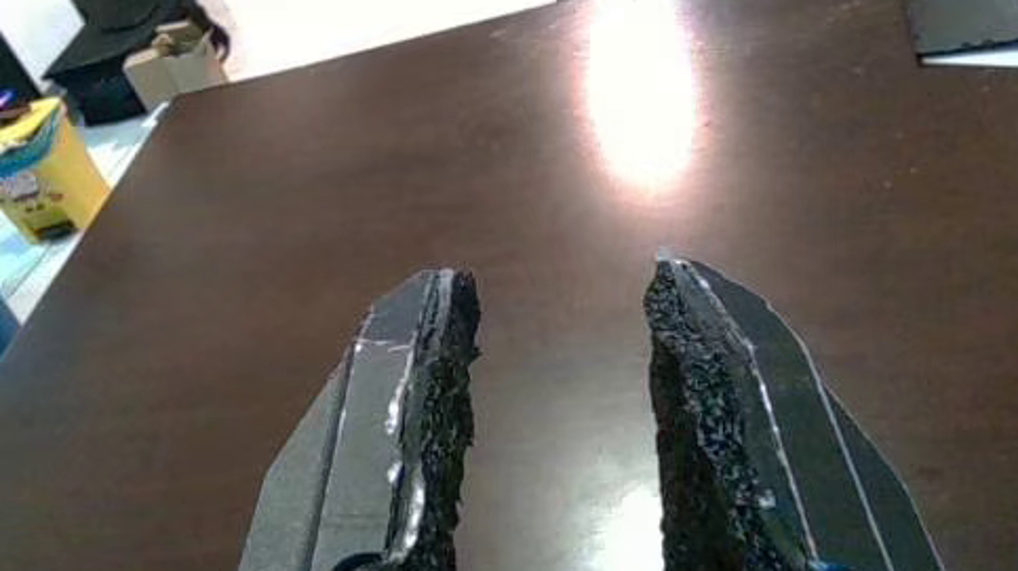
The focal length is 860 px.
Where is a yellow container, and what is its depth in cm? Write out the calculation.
Pixel: (30, 161)
Opposite edges: (3, 125), (64, 233)
Size in pixels = √((64 - 3)² + (233 - 125)²) = 124 px
Actual size ≈ 22.6 cm
Distance from the camera = focal length × actual size / size in pixels = 860 × 22.6 / 124 = 156.7 cm
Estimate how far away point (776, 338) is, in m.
0.087
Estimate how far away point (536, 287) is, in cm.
39.6
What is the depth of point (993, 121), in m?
0.394
